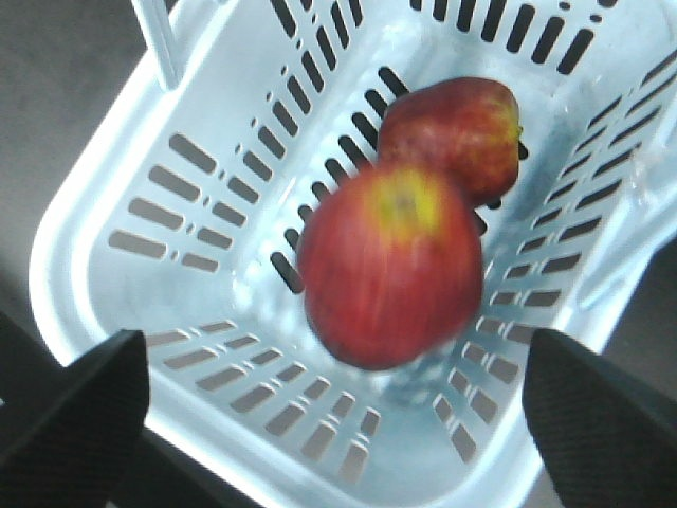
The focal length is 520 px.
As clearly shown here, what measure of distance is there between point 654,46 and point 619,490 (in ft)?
0.766

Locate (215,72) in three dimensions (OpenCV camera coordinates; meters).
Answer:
(-0.053, -0.068, 0.220)

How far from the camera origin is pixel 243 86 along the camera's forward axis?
0.801ft

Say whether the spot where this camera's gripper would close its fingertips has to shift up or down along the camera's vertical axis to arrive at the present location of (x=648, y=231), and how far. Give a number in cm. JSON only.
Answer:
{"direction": "up", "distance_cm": 3.2}

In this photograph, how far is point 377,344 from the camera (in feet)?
0.713

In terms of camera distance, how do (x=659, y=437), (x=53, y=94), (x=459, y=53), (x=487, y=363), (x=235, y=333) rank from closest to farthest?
(x=659, y=437) < (x=487, y=363) < (x=235, y=333) < (x=459, y=53) < (x=53, y=94)

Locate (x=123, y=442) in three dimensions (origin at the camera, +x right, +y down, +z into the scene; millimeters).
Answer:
(-44, 42, 107)

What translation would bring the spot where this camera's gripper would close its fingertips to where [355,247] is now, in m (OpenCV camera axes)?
(0.005, -0.026, 0.085)

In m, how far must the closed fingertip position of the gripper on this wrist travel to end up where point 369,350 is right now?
0.105

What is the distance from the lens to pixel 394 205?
0.203 meters

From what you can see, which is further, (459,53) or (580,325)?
(459,53)

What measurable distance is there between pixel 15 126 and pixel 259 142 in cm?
22.6

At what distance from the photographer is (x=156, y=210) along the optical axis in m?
0.240

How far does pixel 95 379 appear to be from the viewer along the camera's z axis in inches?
3.73

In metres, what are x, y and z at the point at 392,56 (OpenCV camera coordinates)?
(0.033, -0.116, 0.341)

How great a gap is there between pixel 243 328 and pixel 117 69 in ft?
0.728

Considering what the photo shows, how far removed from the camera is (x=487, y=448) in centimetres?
19.7

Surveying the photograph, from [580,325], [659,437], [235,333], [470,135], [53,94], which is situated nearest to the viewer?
[659,437]

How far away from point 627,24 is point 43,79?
38.9 centimetres

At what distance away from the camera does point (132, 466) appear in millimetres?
329

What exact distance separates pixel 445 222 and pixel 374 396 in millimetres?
154

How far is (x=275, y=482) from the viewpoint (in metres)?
0.194

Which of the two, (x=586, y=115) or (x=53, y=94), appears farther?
(x=53, y=94)

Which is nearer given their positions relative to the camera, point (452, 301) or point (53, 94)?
point (452, 301)

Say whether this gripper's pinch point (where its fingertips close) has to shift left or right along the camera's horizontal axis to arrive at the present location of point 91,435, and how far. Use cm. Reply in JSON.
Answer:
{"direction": "left", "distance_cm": 4.5}

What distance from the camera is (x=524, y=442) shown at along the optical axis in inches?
7.86

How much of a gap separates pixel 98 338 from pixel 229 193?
0.348 feet
